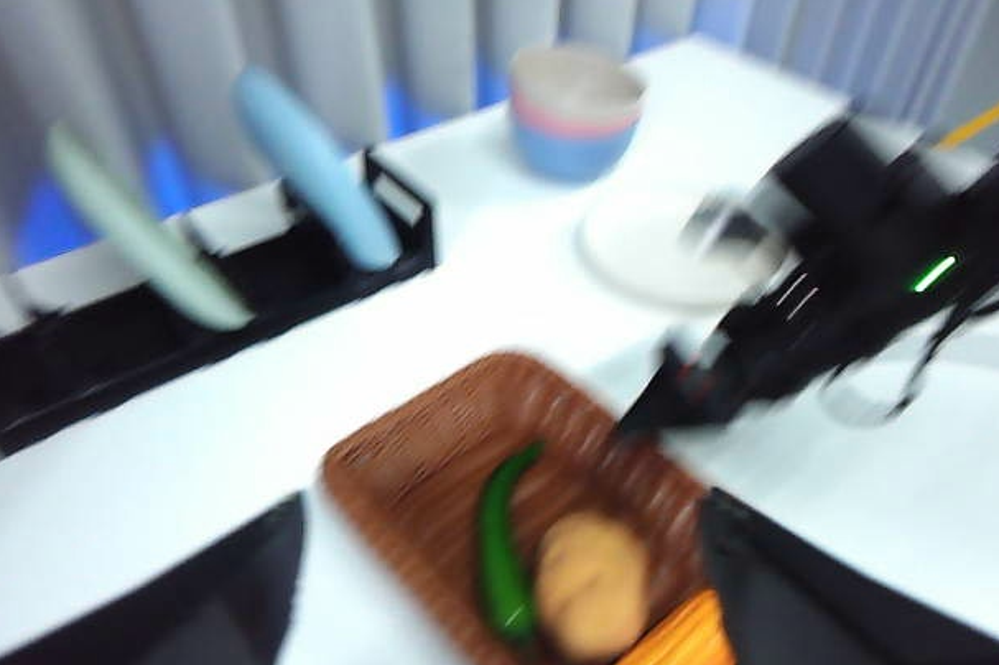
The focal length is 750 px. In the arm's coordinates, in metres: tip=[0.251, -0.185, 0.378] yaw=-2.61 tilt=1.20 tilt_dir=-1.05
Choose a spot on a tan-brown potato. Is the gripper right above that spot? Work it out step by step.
Tan-brown potato: pixel (594, 583)
Where the gripper would land: below the image
Offset right in the image ≈ 0.064 m
Offset up in the image ≈ 0.163 m
Image right, in the arm's axes = (cos(yaw), sin(yaw)) = (cos(-2.61), sin(-2.61)) = (-0.862, -0.507)
Image up, in the arm's axes = (-sin(yaw), cos(yaw)) = (0.507, -0.862)
Move = offset right × image right + offset up × image up = 0.064 × (-0.862, -0.507) + 0.163 × (0.507, -0.862) = (0.027, -0.173) m
Goal = tip + move = (0.251, -0.185) + (0.027, -0.173) = (0.278, -0.358) m
Length of the move = √(0.027² + (-0.173)²) = 0.175 m
Lined up (within 0.02 m)? 0.175 ≥ 0.02, so no
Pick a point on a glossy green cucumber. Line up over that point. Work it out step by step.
Glossy green cucumber: pixel (504, 548)
Where the gripper would land: below the image
Offset right in the image ≈ 0.011 m
Offset up in the image ≈ 0.208 m
Image right, in the arm's axes = (cos(yaw), sin(yaw)) = (cos(-2.61), sin(-2.61)) = (-0.862, -0.507)
Image up, in the arm's axes = (-sin(yaw), cos(yaw)) = (0.507, -0.862)
Move = offset right × image right + offset up × image up = 0.011 × (-0.862, -0.507) + 0.208 × (0.507, -0.862) = (0.096, -0.185) m
Goal = tip + move = (0.251, -0.185) + (0.096, -0.185) = (0.347, -0.370) m
Length of the move = √(0.096² + (-0.185)²) = 0.208 m
Lined up to begin with (within 0.02 m)? 0.208 ≥ 0.02, so no
